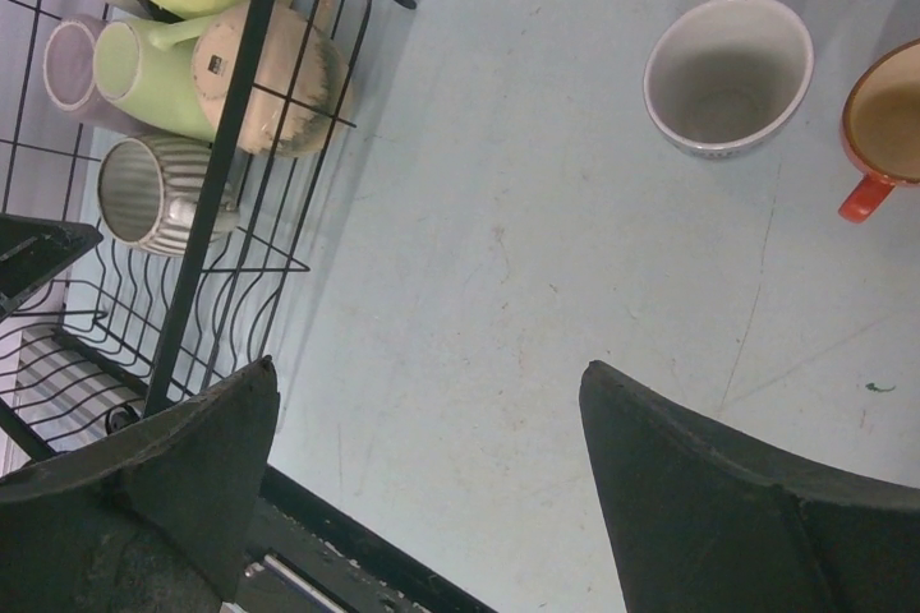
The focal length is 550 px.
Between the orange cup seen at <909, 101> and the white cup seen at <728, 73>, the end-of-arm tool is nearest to the white cup.
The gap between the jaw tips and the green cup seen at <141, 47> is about 36 centimeters.
